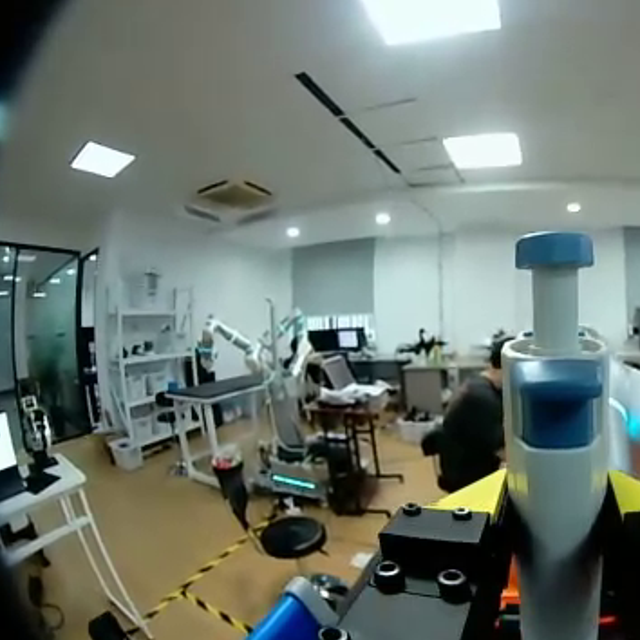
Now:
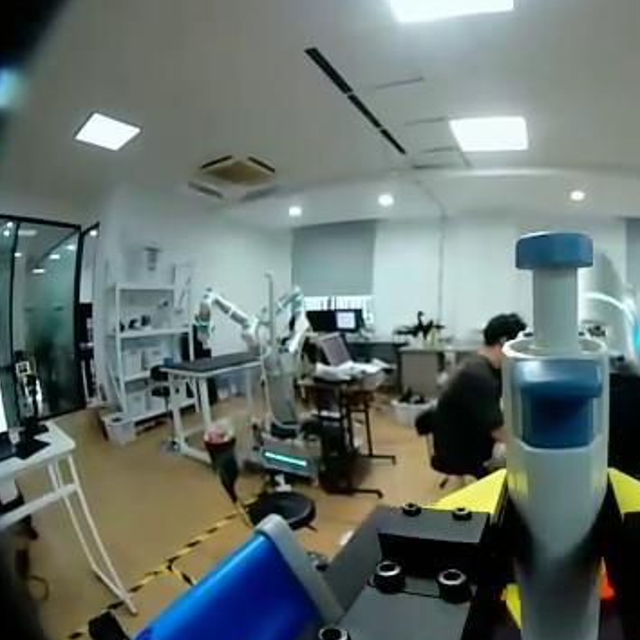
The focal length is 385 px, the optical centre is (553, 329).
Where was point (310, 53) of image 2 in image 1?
[299, 78]
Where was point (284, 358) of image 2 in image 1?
[288, 382]
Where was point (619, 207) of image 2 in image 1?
[615, 216]
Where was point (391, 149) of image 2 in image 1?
[385, 168]
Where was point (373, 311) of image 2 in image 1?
[375, 329]
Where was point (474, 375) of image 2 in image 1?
[478, 395]
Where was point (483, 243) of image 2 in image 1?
[482, 258]
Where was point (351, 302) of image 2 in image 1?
[353, 321]
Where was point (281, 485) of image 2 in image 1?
[290, 508]
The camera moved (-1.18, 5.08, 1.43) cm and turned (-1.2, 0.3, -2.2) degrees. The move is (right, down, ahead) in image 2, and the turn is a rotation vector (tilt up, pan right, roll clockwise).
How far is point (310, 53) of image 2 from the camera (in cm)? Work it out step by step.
Same point in image 1: (299, 78)
Lens distortion: too large to triangulate
Estimated depth: about 138.7 cm
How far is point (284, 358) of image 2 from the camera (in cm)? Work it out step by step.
Same point in image 1: (288, 382)
Lens distortion: too large to triangulate
Estimated depth: about 236.8 cm
